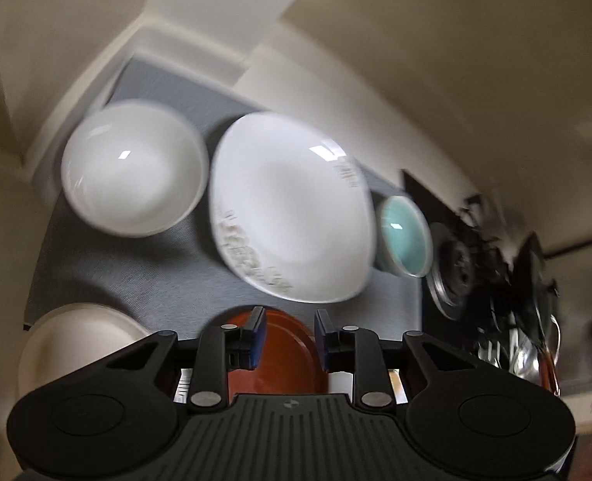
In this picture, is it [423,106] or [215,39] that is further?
[423,106]

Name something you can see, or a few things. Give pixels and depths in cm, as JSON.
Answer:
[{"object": "small teal bowl", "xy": [405, 235], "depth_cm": 43.8}, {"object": "white bowl", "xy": [134, 167], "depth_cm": 21.2}, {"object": "large white patterned plate", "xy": [290, 204], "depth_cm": 32.8}, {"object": "grey mat", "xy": [147, 274], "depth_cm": 22.2}, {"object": "cream dish", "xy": [74, 343], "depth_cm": 16.1}, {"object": "orange-red dish", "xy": [285, 352], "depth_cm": 27.6}]

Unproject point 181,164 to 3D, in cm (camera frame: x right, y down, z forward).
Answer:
(-9.5, -6.4, 22.3)

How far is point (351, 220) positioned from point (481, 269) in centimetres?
55.2

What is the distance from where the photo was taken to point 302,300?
26.9cm

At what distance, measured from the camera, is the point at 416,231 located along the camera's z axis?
43.4 cm

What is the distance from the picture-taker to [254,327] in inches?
4.28

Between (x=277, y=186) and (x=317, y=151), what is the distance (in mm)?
75

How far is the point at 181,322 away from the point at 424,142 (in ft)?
1.88

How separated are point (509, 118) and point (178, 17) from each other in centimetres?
61.3

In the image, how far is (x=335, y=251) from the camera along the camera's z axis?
343 mm

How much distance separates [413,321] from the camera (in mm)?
422

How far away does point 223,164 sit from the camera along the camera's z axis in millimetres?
261

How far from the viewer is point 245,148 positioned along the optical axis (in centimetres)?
29.2

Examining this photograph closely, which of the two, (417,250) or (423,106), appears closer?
(417,250)

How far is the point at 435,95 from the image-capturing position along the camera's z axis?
45.0cm

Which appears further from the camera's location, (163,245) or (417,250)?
(417,250)

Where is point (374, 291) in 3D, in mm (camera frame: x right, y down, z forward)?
(109, 70, 387)
